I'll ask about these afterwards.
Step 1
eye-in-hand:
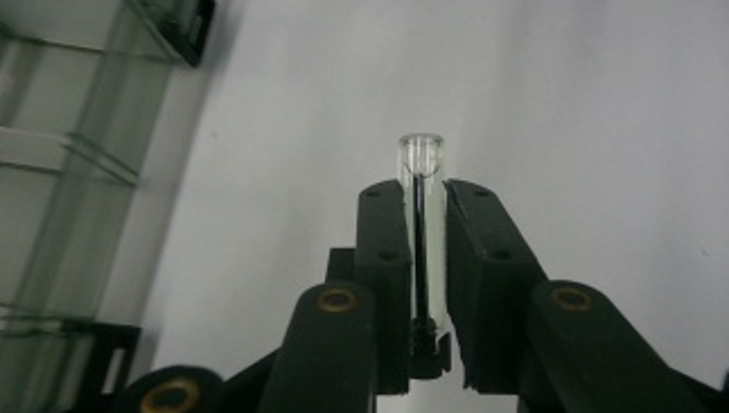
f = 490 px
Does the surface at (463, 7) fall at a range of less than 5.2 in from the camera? Nope.
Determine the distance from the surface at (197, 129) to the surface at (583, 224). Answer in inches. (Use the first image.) ~5.4 in.
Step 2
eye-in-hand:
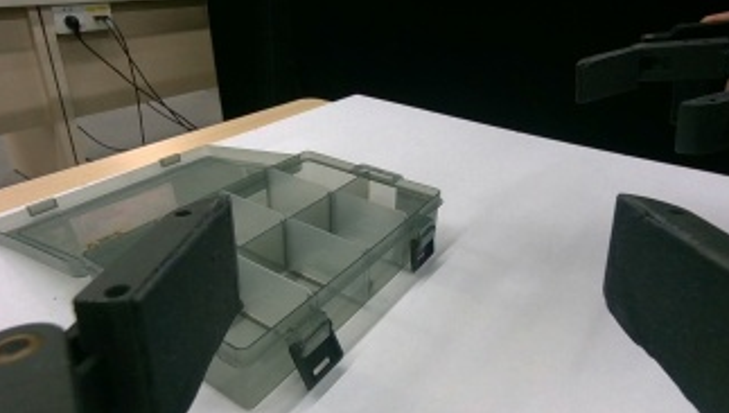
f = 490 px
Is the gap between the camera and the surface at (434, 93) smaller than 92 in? Yep.
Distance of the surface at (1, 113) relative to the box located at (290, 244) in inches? ~60.8 in.
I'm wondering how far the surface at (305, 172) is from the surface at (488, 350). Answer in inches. ~8.7 in.
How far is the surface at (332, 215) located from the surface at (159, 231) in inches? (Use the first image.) ~2.3 in.
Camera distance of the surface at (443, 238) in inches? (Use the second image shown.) ~14.7 in.
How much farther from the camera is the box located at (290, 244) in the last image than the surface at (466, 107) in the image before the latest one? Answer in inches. 5.7 in.
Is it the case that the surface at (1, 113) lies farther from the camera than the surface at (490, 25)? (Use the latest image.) Yep.
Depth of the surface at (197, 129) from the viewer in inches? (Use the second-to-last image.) ~6.9 in.
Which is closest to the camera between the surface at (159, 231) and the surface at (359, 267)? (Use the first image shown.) The surface at (359, 267).
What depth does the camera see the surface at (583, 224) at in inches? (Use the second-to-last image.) ~6.5 in.
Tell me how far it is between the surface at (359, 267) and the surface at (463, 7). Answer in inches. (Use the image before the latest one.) ~5.7 in.
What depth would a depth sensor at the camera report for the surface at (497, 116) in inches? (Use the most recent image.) ~36.4 in.
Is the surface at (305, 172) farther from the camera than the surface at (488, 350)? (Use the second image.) Yep.
